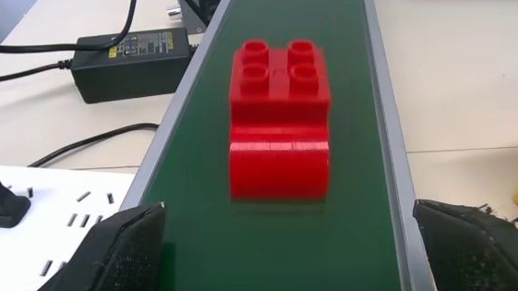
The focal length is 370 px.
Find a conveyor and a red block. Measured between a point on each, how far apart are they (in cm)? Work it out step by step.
Conveyor: pixel (280, 261), depth ≈ 10.7 cm
Red block: pixel (280, 118), depth ≈ 11.9 cm
Difference in the image plane ≈ 4.4 cm
Depth difference = 11.9 − 10.7 = 1.2 cm
Distance = √(difference in the image plane² + depth difference²) = √(4.4² + 1.2²) = 4.6 cm
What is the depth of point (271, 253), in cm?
10.9
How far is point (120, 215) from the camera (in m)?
0.08
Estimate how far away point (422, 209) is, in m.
0.10
